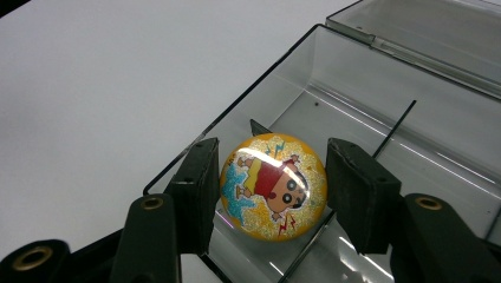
the round yellow glitter badge z distance from camera ... 0.090 m
the round yellow glitter badge width across ... 0.038 m
